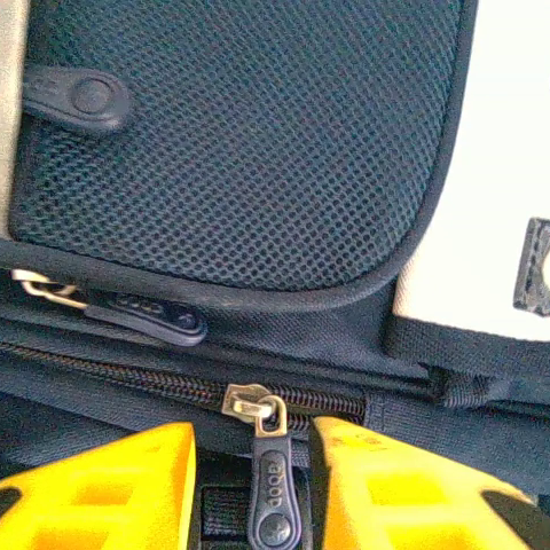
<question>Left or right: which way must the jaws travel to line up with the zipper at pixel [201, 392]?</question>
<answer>left</answer>
